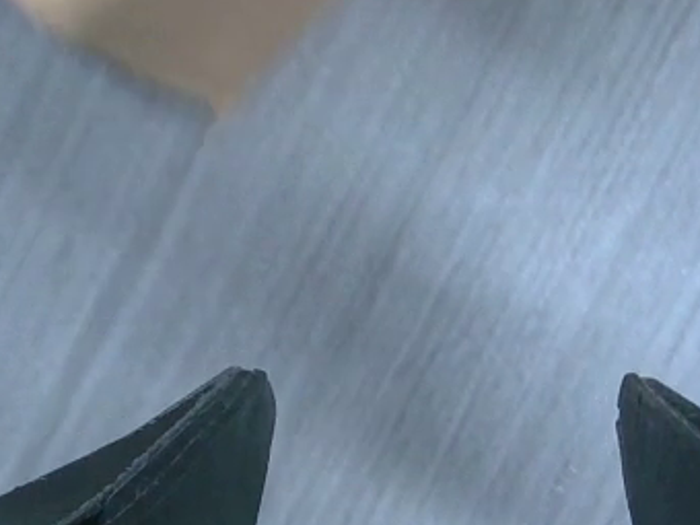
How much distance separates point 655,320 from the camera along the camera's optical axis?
23.3 cm

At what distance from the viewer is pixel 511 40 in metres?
0.235

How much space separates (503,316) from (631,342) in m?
0.040

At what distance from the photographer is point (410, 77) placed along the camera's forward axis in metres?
0.238

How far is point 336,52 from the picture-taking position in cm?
24.0

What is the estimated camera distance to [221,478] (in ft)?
0.398

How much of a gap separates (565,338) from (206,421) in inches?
5.73

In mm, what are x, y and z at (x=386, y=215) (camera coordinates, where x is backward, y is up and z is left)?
(-240, 14, -11)

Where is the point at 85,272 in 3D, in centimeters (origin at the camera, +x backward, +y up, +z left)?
(-24.9, -0.3, 7.6)

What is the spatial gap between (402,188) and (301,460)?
0.087 m

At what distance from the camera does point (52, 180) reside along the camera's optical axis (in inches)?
9.80

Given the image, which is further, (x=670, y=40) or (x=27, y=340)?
(x=27, y=340)

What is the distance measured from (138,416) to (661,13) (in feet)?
0.643

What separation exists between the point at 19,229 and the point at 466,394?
0.140 metres

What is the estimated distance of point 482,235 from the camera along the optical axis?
238 millimetres

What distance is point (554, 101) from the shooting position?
23.4 centimetres

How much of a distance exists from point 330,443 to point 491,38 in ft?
0.424

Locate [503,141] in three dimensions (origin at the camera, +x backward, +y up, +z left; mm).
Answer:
(-236, 36, -45)

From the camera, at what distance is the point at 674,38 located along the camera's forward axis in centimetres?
23.0
